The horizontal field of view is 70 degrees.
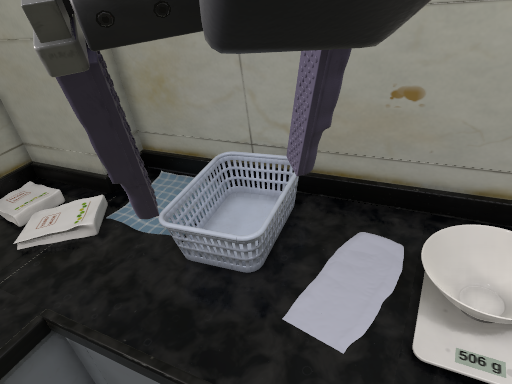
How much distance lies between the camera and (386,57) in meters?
0.692

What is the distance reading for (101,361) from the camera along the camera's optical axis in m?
0.732

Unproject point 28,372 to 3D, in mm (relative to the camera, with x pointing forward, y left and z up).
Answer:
(696, 430, -341)

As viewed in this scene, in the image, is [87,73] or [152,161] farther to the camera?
[152,161]

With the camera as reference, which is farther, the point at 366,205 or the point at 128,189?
the point at 366,205

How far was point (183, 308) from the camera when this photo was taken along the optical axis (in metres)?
0.666

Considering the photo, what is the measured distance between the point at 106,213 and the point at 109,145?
34.70 inches

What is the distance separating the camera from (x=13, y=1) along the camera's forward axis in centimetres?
82.8

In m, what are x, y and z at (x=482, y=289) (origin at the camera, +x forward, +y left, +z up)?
(0.591, -0.363, -0.156)

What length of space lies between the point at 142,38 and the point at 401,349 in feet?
1.909

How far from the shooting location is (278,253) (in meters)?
0.756

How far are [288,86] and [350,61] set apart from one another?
146mm

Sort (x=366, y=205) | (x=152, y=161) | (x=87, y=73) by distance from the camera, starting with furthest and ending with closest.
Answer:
(x=152, y=161), (x=366, y=205), (x=87, y=73)

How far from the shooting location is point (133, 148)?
0.517 feet

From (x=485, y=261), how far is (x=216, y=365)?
0.461 m

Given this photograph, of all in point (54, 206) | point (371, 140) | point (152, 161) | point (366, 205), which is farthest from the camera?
point (152, 161)

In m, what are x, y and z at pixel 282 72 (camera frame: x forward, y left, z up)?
(0.802, -0.058, 0.260)

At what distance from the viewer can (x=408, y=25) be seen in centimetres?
64.8

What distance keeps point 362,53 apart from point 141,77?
58.9 cm

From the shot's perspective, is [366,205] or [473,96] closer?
[473,96]

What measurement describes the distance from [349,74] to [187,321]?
0.563 metres

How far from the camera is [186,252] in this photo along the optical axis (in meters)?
0.752

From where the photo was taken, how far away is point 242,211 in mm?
891
